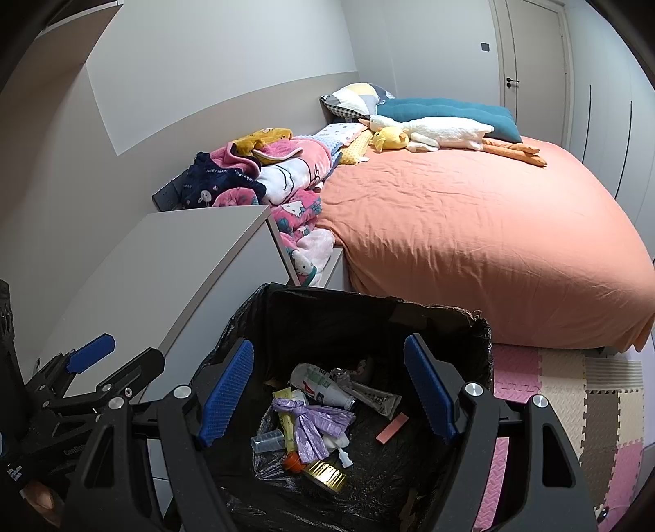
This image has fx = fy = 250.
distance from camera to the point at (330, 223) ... 85 centimeters
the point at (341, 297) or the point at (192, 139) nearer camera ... the point at (341, 297)
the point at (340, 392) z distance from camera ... 43 centimeters
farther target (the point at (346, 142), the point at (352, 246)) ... the point at (346, 142)
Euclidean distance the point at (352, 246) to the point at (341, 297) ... 46 centimeters
